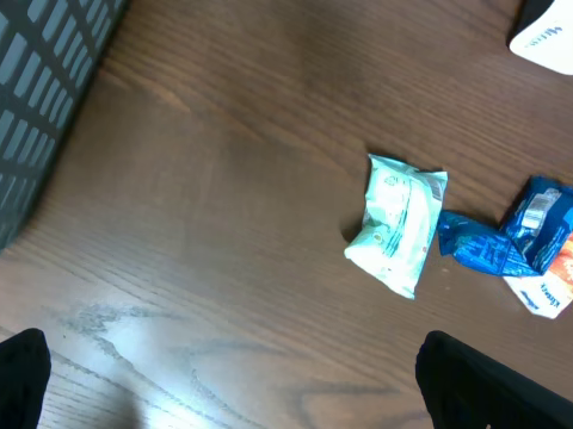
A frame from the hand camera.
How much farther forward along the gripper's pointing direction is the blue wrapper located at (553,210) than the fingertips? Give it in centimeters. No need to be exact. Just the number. 25
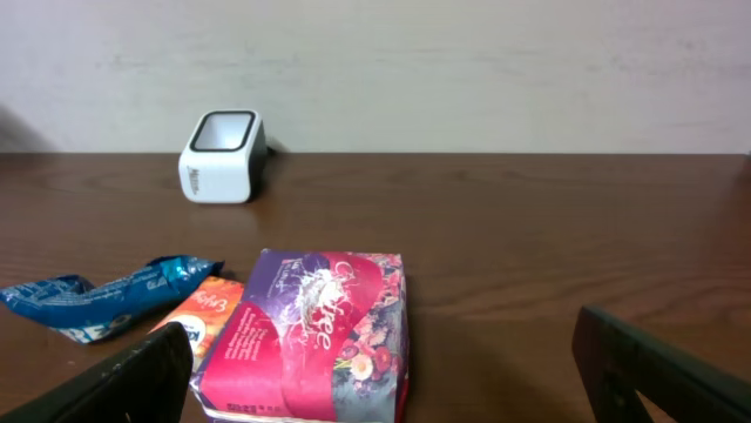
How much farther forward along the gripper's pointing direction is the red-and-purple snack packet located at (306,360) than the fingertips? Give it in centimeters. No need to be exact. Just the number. 9
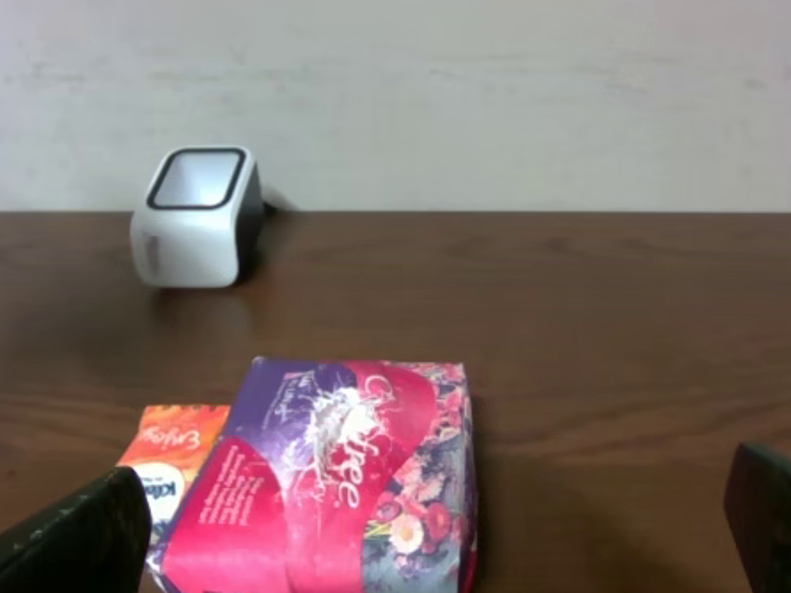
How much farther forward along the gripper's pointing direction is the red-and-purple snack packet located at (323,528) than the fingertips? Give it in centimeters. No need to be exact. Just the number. 9
